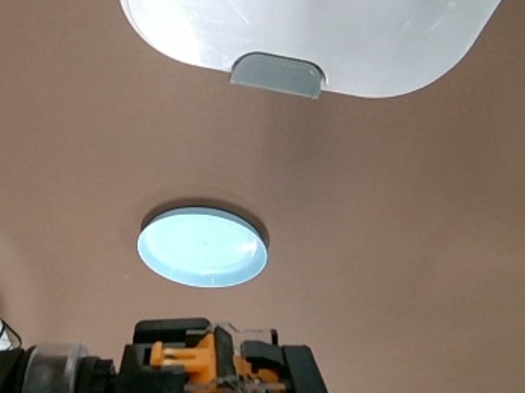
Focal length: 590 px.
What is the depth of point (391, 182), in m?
0.71
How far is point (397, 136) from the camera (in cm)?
65.0
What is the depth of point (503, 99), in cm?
59.7
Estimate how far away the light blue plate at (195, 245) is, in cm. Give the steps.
True size ≈ 18.3 cm
Opposite edges: (138, 247), (265, 247)
Apparent size = 265 - 138 = 127 px
Depth = focal length · true size / apparent size = 590 · 18.3 / 127 = 85.0 cm
